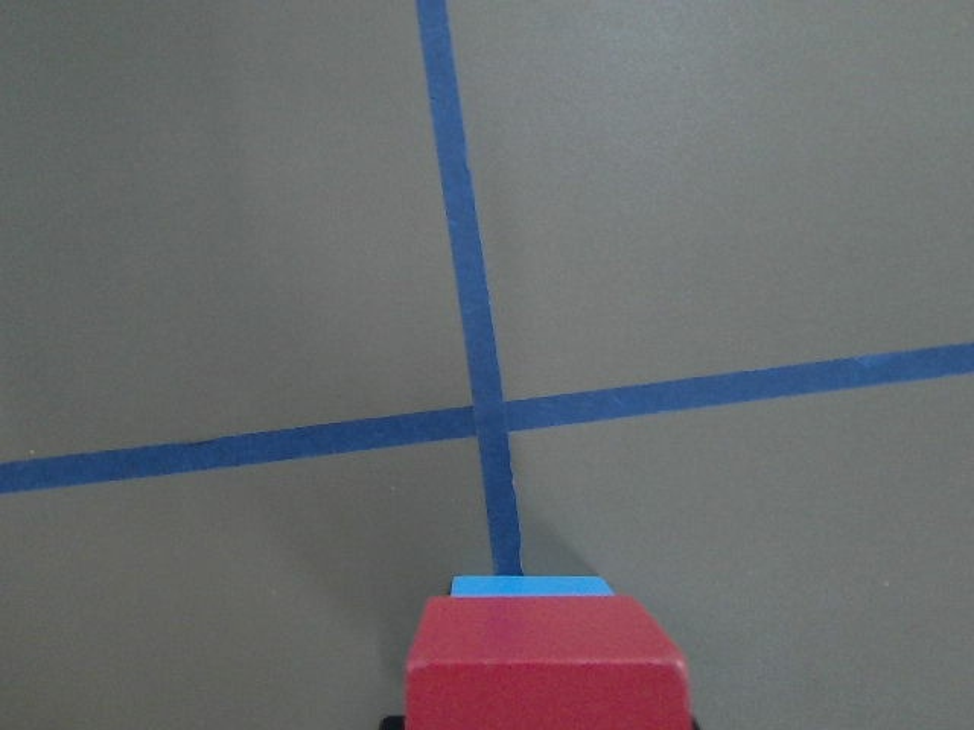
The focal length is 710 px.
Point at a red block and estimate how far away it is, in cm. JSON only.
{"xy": [586, 662], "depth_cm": 13.3}
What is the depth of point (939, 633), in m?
0.227
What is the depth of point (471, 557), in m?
0.228
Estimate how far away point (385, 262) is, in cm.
23.2
